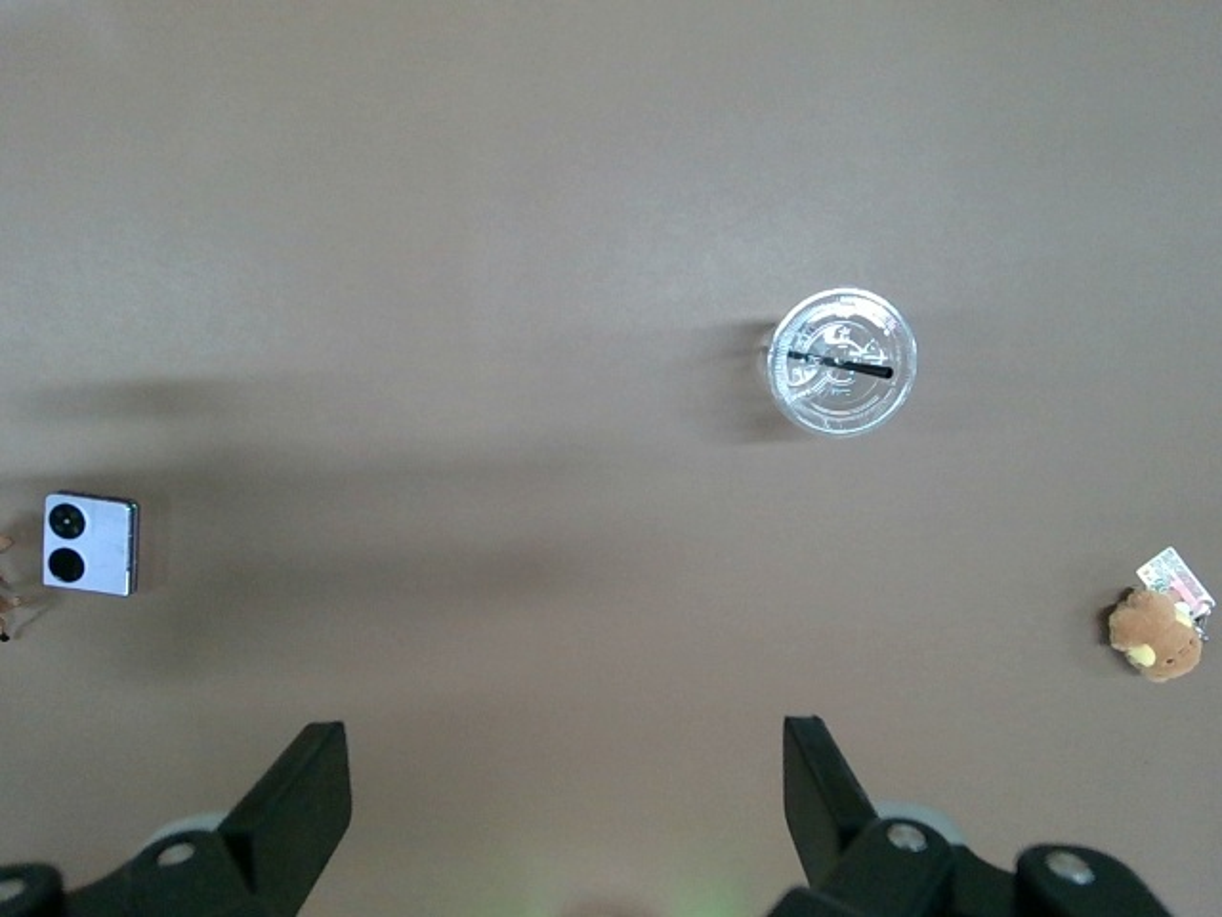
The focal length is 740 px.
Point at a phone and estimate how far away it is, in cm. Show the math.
Pixel: (90, 533)
Endpoints: (88, 592), (92, 494)
Size in pixels = sqrt((92 - 88)^2 + (592 - 494)^2) = 98 px
Actual size ≈ 9.0 cm
Depth = focal length * actual size / size in pixels = 740 * 9.0 / 98 = 68.0 cm
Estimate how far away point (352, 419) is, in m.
0.643
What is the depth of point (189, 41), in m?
0.595
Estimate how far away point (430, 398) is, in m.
0.639
